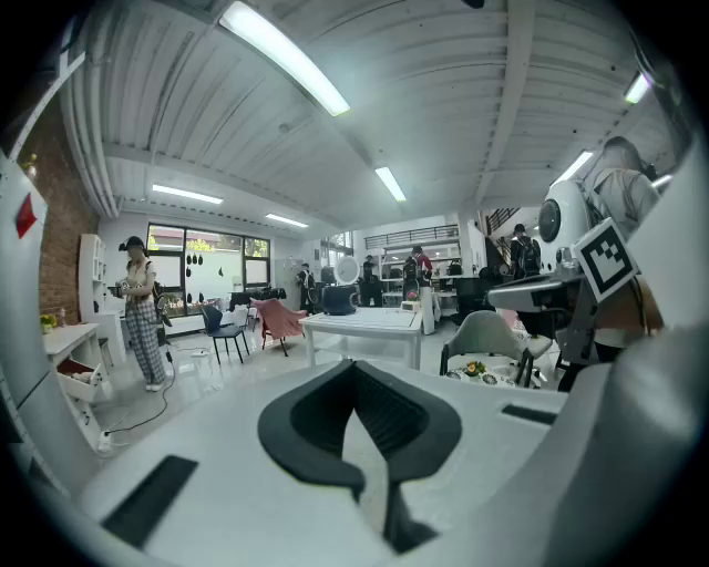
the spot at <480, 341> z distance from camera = 36.1 in.
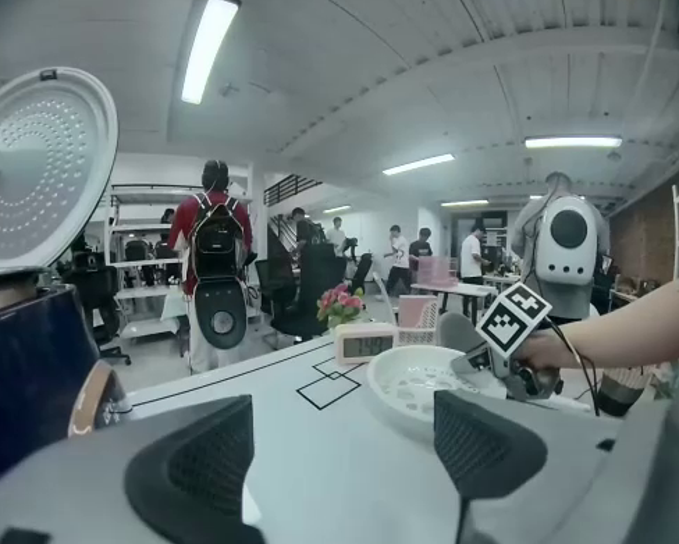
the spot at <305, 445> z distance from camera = 8.1 in.
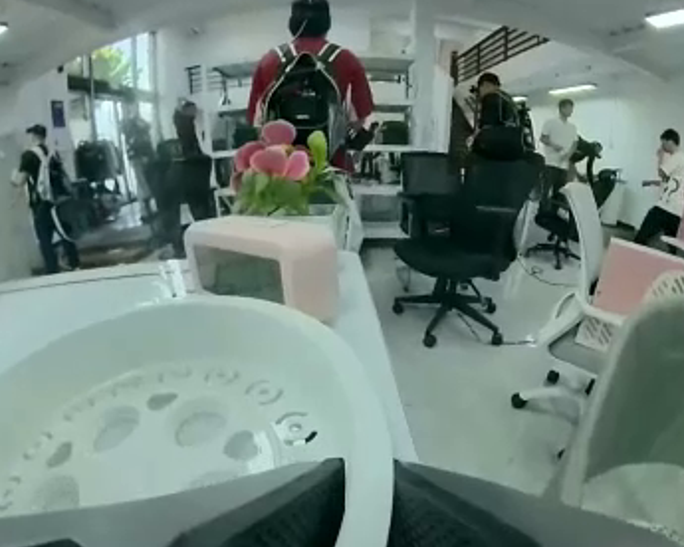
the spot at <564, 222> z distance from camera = 100.8 in.
